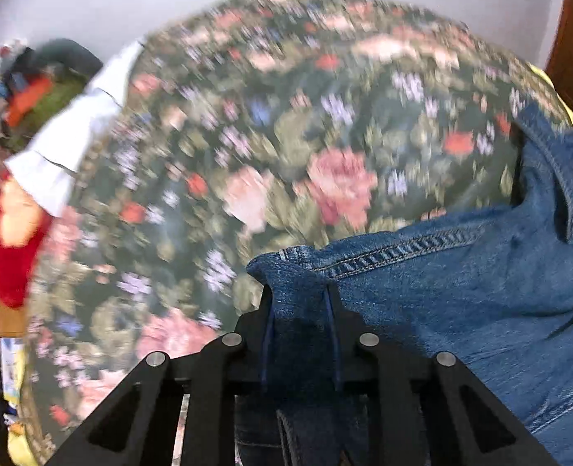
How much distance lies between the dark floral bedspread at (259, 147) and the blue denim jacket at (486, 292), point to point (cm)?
18.4 cm
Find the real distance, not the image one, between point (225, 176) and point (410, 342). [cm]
17.4 cm
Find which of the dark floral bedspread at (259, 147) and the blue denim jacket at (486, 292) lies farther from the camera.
the dark floral bedspread
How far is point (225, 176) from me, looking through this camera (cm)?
19.6 cm
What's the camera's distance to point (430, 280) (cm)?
11.8 cm
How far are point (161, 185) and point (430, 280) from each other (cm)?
21.8 cm
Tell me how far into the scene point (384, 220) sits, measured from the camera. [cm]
15.4 cm
